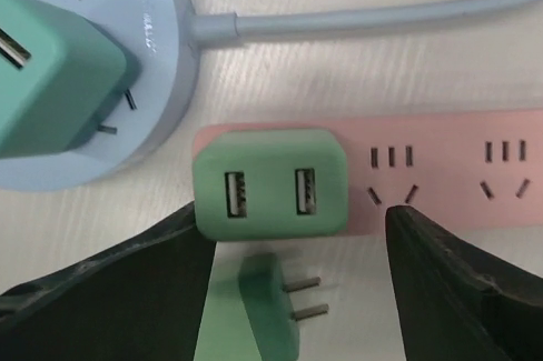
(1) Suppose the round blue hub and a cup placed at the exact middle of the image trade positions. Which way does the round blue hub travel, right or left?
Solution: right
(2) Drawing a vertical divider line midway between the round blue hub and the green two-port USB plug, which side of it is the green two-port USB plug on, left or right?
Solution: right
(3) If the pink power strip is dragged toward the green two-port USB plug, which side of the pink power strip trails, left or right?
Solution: right
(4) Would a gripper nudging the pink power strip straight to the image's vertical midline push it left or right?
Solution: left
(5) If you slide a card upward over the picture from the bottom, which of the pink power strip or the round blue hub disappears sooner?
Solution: the pink power strip
